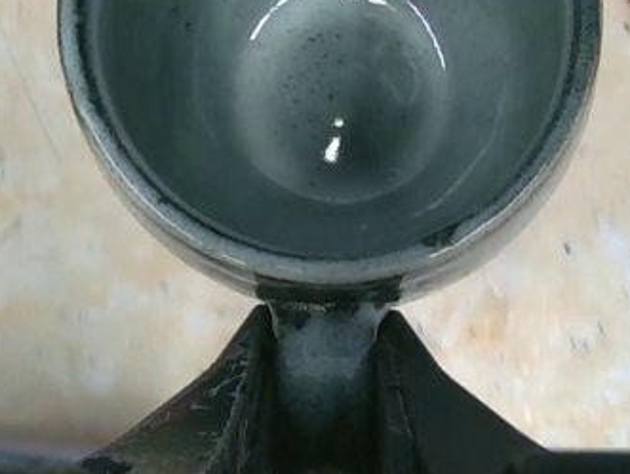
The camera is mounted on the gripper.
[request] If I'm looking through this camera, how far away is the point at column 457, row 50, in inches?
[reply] 5.1 inches from the camera.
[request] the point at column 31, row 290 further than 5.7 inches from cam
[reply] Yes.
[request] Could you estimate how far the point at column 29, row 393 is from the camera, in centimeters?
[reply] 25.6 centimeters, roughly.
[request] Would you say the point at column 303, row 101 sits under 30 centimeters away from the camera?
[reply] Yes.
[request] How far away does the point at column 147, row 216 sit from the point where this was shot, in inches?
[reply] That's 4.3 inches.
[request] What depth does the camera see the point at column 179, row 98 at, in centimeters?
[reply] Depth: 12.5 centimeters.
